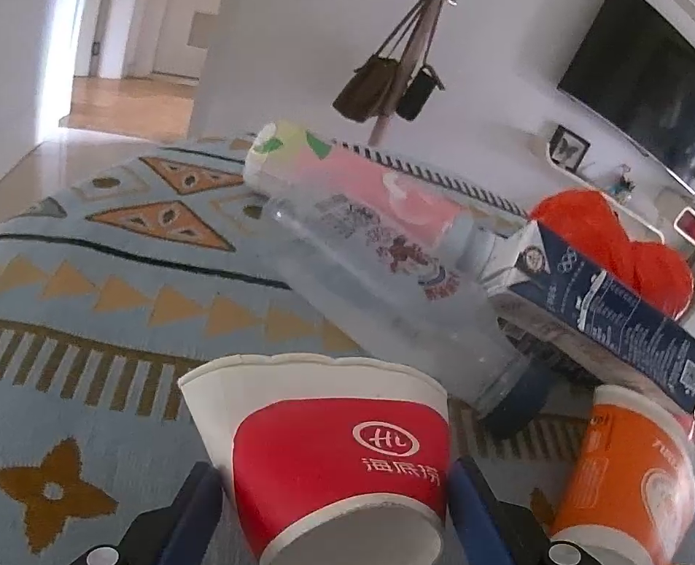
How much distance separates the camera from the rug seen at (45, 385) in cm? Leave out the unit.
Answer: 13.5
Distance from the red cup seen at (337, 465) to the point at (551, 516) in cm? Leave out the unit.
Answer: 13.3
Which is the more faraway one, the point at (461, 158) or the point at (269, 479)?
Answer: point at (461, 158)
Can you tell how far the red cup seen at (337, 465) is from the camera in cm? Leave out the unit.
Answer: 9.8
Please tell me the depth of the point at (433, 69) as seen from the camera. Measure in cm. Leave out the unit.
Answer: 158.5
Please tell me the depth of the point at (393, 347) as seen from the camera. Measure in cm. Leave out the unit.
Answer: 19.3
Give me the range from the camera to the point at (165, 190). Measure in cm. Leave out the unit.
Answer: 25.8
